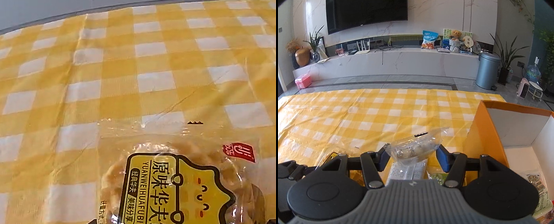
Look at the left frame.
How far does the waffle packet at 177,207 sit from the yellow checked tablecloth at 25,111?
0.170 m
Compare the depth of point 164,68 and the waffle packet at 177,207. Which is farther?
Point 164,68, by depth.
Tell me the distance from the viewpoint to the yellow checked tablecloth at 25,111.
Approximately 0.241 m.
Measure the straight-line distance from point 164,68 to point 214,132.
Straight line: 0.089 m.
Can you tell how far point 44,34 is from the camera?
That's 0.356 m.
Point 136,104 vs point 75,221, which is nearer the lens?
The closer one is point 75,221.
In this image, which is closer: point 214,132 or point 128,94?
Point 214,132 is nearer.
